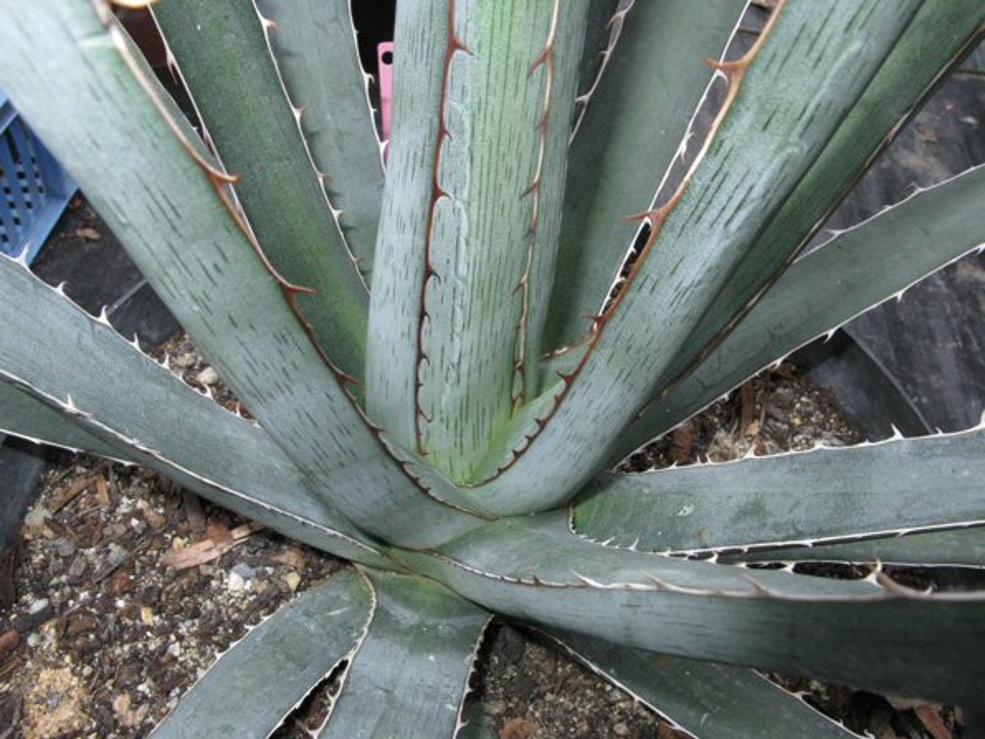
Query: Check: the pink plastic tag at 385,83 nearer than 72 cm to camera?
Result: no
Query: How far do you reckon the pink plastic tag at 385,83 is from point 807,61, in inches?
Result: 18.3 in or so.
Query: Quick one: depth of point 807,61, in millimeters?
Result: 577 mm.
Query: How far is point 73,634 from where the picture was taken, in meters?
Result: That's 0.846 m.
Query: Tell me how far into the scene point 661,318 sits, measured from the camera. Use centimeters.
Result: Looks like 65.3 cm.
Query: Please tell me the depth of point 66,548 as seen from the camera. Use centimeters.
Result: Roughly 87.6 cm.
